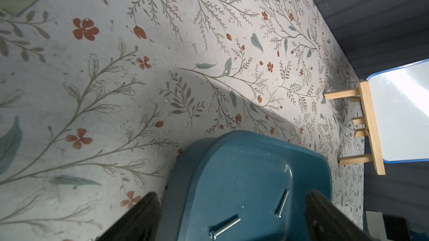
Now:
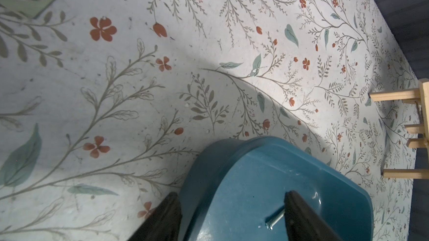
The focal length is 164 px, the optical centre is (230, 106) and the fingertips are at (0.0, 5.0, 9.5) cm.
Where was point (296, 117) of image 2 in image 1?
[264, 113]
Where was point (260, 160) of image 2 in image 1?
[234, 150]
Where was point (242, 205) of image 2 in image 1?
[225, 192]
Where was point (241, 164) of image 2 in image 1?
[218, 157]
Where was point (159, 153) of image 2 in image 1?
[141, 145]
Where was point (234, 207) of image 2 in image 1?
[218, 196]
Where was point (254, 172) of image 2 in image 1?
[231, 162]
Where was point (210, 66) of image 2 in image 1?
[187, 66]
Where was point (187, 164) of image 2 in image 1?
[167, 155]
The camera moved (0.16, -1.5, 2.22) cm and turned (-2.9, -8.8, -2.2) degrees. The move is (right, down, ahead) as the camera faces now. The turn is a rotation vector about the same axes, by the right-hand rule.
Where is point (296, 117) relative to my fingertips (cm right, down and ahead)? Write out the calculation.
Same point in image 1: (264, 113)
Lens distortion: small, but non-square pixels can throw off triangulation
Depth by eye ≈ 22.4 cm
Right of the camera = (x - centre x) × depth / focal length = (296 - 230) × 22.4 / 164 = 9.0 cm
Down from the camera = (y - centre y) × depth / focal length = (117 - 106) × 22.4 / 164 = 1.5 cm
Offset = (right, down, depth) - fingertips = (9.0, 1.5, 22.4) - (0.0, 5.0, 9.5) = (9.0, -3.5, 12.9) cm
Between the fingers? no
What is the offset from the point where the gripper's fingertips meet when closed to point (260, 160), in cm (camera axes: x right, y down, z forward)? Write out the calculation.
Same point in image 1: (234, 150)
Lens distortion: small
Corrected for the turn = (234, 150) rotated by (2.9, 8.8, 2.2) degrees = (258, 142)
Parallax in y = 142 - 160 = -18 px
Pixels from centre = 142 - 106 = 36 px
Depth = (focal length × move down - pixels from centre × move ahead) / parallax = (164 × (-1.5) - 36 × 2.22) / (-18) = (-246 - 79.92) / (-18) = -325.92 / (-18) = 18.1 cm
Right of the camera ≈ 3.4 cm
Down from the camera ≈ 5.5 cm
Offset = (right, down, depth) - fingertips = (3.4, 5.5, 18.1) - (0.0, 5.0, 9.5) = (3.4, 0.5, 8.6) cm
Between the fingers? no
